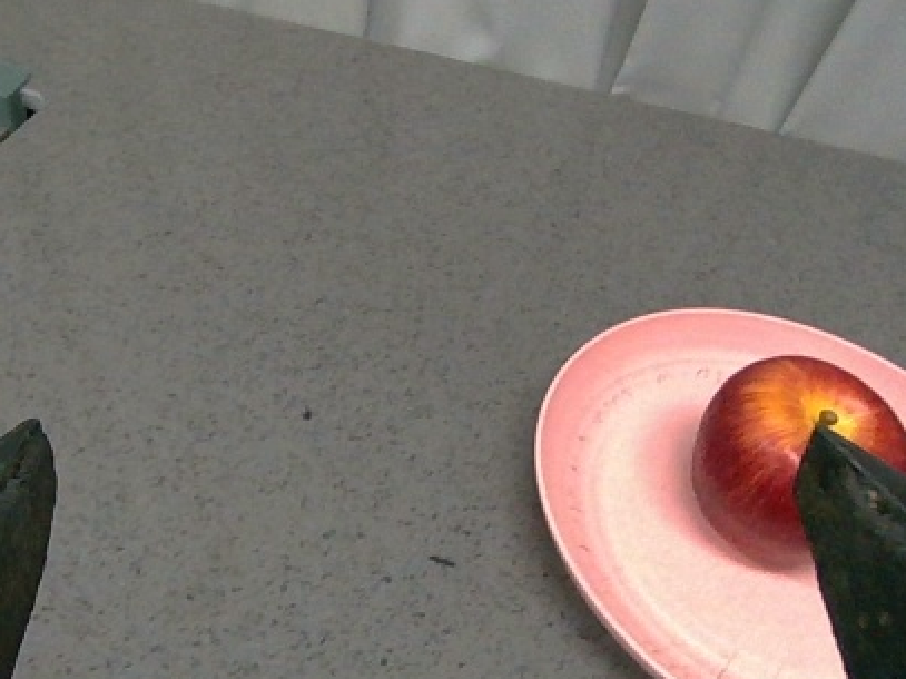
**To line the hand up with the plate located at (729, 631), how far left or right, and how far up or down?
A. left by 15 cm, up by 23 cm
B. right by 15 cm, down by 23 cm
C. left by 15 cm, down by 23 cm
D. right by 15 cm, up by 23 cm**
B

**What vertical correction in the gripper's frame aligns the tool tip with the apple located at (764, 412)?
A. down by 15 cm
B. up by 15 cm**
A

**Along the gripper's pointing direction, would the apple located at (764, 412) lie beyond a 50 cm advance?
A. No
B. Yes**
A

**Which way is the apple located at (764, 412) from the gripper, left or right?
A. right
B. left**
A

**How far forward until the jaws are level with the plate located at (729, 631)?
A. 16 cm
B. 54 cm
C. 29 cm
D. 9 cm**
A

